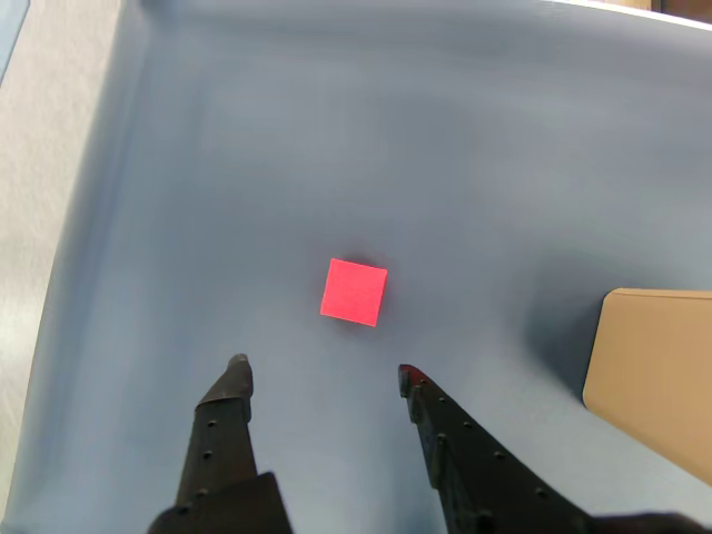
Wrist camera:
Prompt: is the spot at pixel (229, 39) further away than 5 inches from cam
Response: Yep

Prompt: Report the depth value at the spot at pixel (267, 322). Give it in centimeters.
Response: ~17.8 centimeters

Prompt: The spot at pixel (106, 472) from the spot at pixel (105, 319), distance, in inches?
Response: ~4.0 inches

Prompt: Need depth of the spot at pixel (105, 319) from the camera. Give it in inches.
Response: ~7.4 inches

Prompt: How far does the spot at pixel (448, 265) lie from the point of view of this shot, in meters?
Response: ~0.169 meters

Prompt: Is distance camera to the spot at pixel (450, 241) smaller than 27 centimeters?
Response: Yep

